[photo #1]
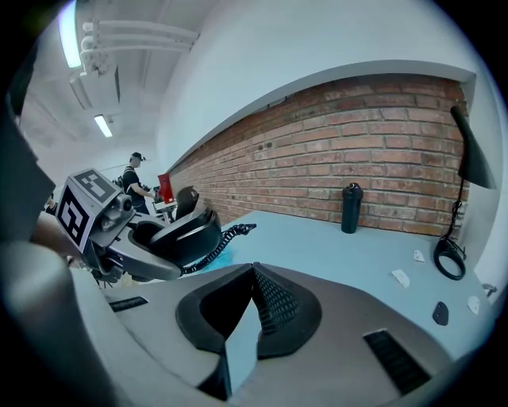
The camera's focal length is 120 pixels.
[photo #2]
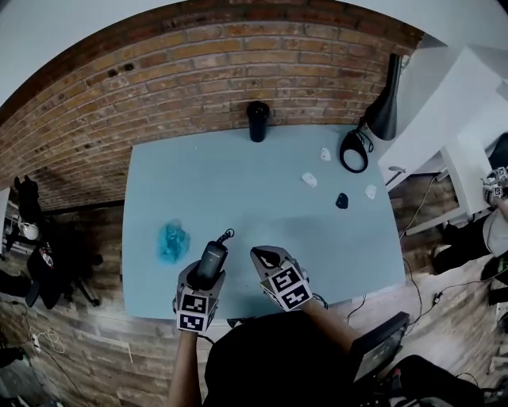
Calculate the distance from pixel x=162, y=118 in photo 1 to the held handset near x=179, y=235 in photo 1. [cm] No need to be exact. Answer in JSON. {"value_cm": 323}
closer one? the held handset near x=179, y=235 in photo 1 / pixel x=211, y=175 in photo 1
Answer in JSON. {"value": "held handset near x=179, y=235 in photo 1"}
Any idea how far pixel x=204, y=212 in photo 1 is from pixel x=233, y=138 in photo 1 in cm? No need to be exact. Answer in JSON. {"value_cm": 89}
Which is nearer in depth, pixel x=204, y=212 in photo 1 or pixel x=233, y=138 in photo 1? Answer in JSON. {"value": "pixel x=204, y=212 in photo 1"}
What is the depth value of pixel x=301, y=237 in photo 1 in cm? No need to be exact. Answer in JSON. {"value_cm": 49}
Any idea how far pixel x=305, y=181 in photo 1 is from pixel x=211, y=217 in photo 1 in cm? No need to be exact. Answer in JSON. {"value_cm": 58}
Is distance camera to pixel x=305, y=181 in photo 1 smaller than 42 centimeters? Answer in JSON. {"value": false}
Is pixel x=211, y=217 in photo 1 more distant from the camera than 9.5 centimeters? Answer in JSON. {"value": true}
